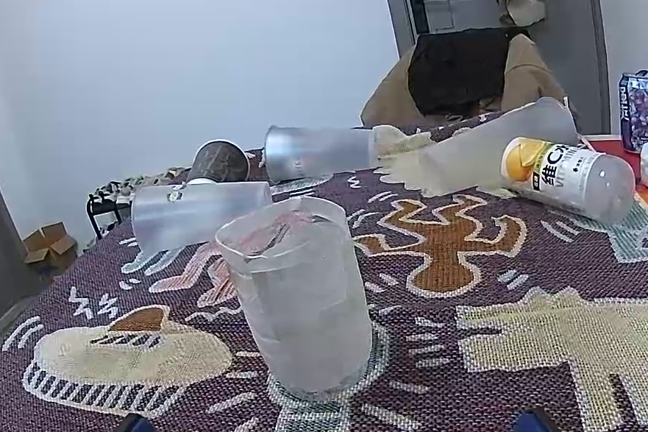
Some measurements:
Input: Would you mind estimating how wide the frosted cup at (290, 255) is (metres)? No need to be exact.
Output: 0.06
Input: Length of the frosted cup at (290, 255) (longest side) (metres)? No need to be exact.
Output: 0.11
Input: What is the distance between the camera and the frosted cup at (290, 255) (metres)? No need to be exact.
Output: 0.21
